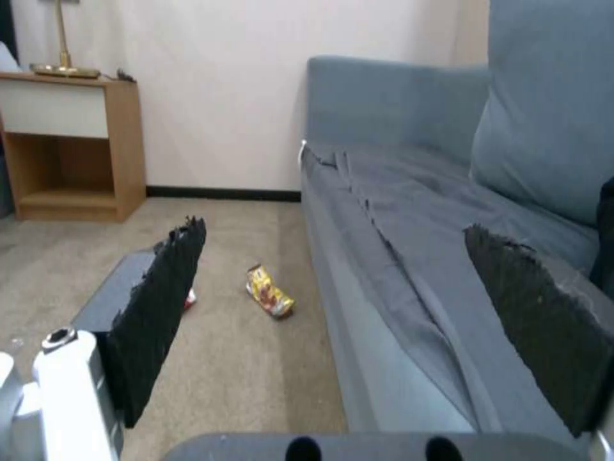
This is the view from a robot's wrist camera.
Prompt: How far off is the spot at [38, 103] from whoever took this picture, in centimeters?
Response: Roughly 119.6 cm.

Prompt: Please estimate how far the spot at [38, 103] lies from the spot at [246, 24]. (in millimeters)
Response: Roughly 902 mm in a straight line.

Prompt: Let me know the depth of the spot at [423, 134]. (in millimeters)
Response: The depth is 1565 mm.

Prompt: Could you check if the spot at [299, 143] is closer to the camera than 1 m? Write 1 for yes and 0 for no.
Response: 0

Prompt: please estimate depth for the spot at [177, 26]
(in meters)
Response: Roughly 1.500 m.

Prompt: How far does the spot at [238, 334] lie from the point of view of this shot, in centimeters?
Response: That's 83.6 cm.

